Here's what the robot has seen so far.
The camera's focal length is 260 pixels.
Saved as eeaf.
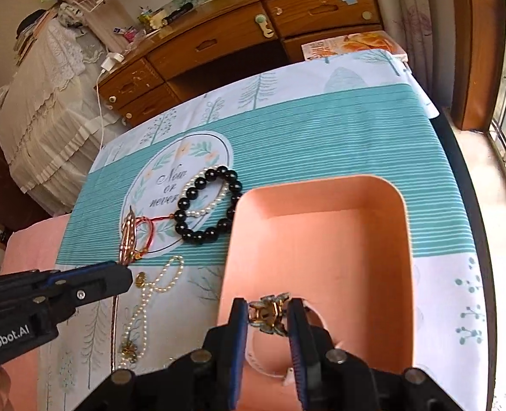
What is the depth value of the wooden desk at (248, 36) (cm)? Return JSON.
{"answer_cm": 75.8}
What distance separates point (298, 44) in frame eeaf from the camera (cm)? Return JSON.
{"answer_cm": 75.1}
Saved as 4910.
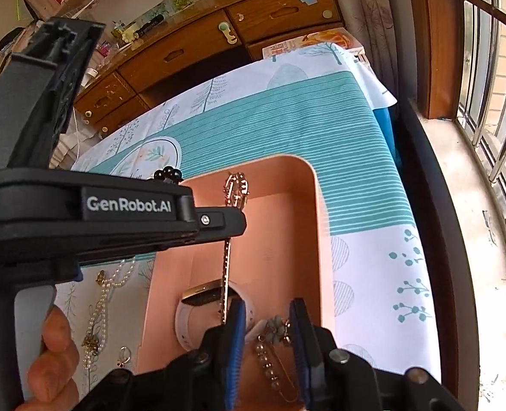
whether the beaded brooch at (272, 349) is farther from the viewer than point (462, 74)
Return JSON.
{"answer": false}
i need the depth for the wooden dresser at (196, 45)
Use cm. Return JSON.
{"answer_cm": 78.8}
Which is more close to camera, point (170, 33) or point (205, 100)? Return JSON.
{"answer": "point (205, 100)"}
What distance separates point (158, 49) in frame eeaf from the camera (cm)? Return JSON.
{"answer_cm": 82.6}
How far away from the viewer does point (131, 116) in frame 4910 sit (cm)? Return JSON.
{"answer_cm": 107.4}
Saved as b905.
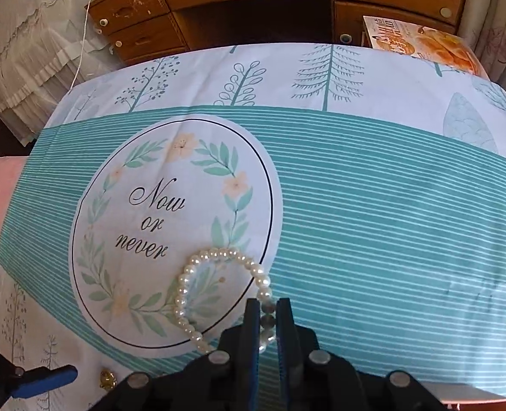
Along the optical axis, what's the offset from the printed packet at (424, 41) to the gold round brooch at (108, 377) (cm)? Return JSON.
{"answer_cm": -21.1}
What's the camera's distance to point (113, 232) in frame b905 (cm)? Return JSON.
{"answer_cm": 20.0}
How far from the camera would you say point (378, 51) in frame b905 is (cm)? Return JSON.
{"answer_cm": 22.2}
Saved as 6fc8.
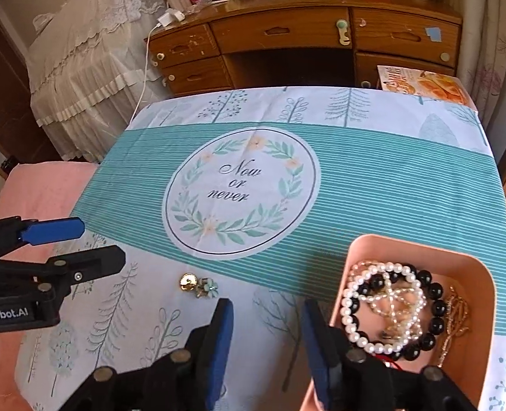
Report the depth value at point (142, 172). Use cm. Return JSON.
{"answer_cm": 39.8}
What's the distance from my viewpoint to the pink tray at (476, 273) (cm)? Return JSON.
{"answer_cm": 14.8}
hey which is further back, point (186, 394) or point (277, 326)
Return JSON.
{"answer": "point (277, 326)"}
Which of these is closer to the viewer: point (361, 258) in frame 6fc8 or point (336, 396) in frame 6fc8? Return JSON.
{"answer": "point (336, 396) in frame 6fc8"}
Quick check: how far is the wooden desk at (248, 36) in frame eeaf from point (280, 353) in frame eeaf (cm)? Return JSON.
{"answer_cm": 90.2}
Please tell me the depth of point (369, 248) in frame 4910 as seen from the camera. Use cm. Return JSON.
{"answer_cm": 17.4}
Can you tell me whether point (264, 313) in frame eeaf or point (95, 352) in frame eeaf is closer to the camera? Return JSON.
{"answer": "point (264, 313) in frame eeaf"}
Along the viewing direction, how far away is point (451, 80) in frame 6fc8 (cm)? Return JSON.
{"answer_cm": 49.5}
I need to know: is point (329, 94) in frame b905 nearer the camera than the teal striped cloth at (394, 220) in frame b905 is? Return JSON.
{"answer": false}
